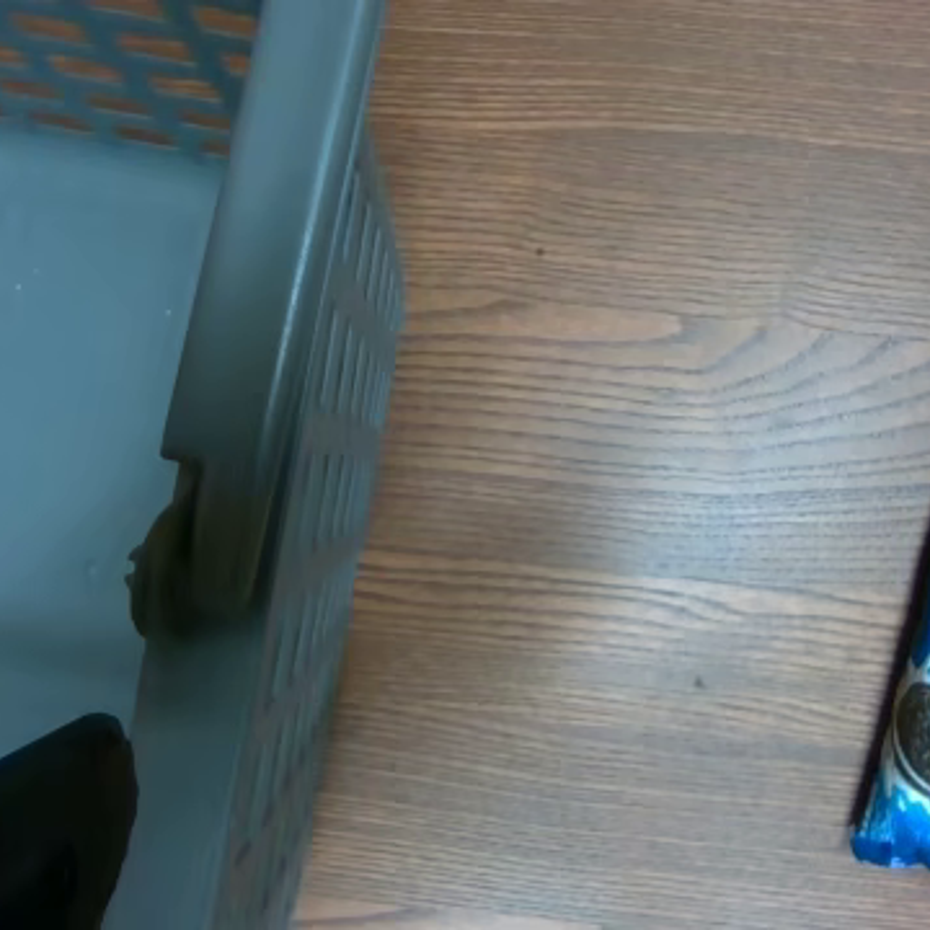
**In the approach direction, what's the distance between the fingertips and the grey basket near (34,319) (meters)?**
0.300m

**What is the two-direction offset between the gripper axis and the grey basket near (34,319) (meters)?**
Left by 0.243m, down by 0.034m

